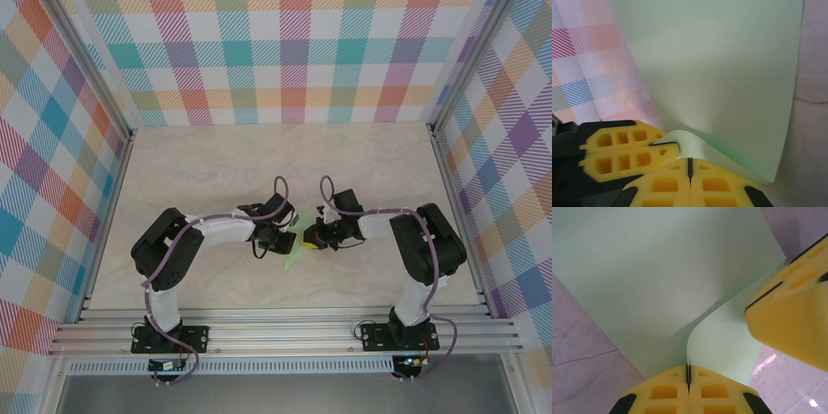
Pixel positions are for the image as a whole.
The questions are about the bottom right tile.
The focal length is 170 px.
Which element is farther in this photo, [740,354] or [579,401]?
[740,354]

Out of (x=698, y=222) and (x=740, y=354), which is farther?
(x=740, y=354)

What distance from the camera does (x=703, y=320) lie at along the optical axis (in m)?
0.092

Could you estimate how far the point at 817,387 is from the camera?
0.138 metres

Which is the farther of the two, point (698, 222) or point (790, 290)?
point (698, 222)

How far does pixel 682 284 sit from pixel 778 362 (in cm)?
8.9

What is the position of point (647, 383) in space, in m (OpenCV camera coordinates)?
(-0.017, 0.030, 0.070)

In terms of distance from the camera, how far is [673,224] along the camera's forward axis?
7.8cm

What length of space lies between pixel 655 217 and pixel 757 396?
0.084 m

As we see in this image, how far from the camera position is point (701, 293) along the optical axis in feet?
0.292

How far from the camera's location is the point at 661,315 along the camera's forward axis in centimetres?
8.4

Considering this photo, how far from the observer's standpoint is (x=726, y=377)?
0.074 metres

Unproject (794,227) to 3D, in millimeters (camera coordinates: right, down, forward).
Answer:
(65, -51, 102)

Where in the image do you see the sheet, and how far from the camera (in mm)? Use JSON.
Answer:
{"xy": [659, 271], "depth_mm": 80}

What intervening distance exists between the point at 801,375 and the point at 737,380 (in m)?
0.061

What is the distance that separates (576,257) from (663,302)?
4.1 cm

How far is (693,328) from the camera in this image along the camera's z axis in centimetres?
9.1

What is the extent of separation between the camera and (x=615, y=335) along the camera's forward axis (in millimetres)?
78
